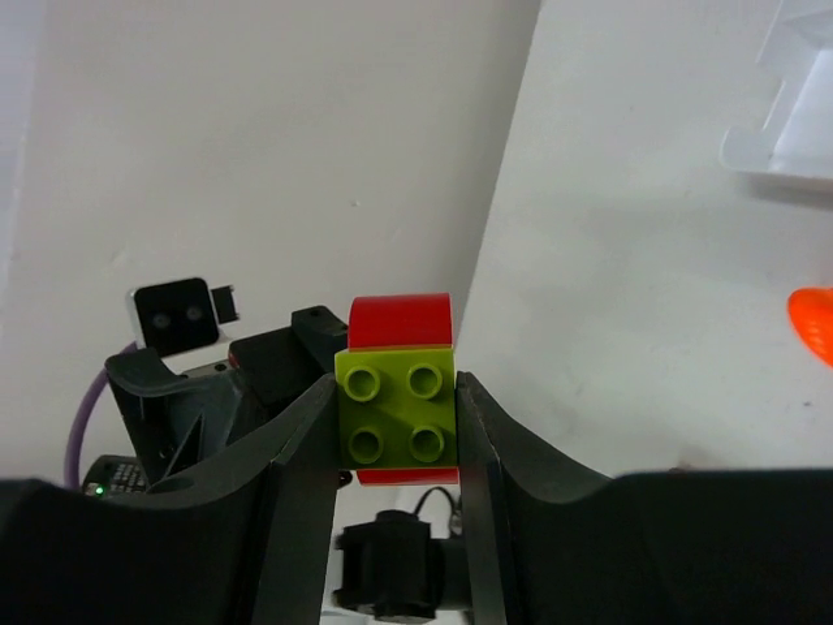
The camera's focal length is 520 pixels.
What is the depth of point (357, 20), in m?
0.64
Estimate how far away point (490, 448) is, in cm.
8.8
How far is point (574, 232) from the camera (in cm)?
47.3
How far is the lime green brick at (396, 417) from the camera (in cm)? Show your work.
Real size ≈ 3.1 cm
Edges: (394, 350), (398, 467)
Size in pixels = √((398 - 394)² + (467 - 350)²) = 117 px
Distance = focal length × real size / size in pixels = 520 × 3.1 / 117 = 13.8 cm
